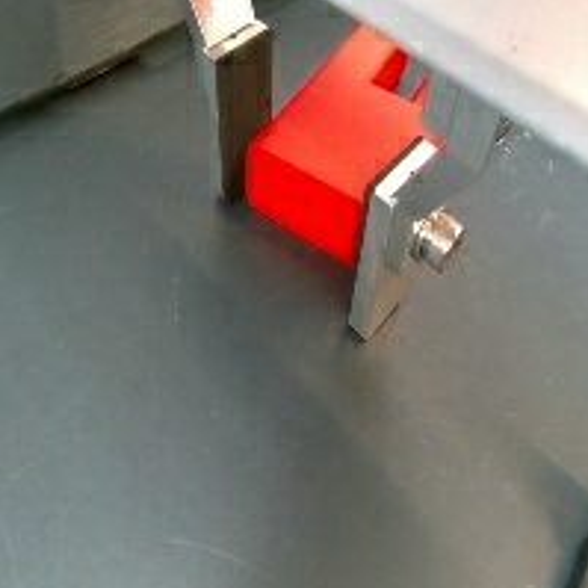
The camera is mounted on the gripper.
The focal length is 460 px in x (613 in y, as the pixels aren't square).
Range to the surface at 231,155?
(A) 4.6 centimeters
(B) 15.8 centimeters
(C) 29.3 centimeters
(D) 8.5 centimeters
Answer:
B
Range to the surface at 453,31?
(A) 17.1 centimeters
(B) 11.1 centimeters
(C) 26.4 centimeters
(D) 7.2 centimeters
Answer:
D
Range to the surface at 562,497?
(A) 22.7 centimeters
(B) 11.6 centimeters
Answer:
B
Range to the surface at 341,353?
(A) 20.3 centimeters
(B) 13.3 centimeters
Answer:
B
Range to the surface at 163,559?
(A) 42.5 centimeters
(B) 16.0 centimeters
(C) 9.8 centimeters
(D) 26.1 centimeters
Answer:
C
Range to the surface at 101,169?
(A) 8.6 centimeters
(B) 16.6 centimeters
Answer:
B
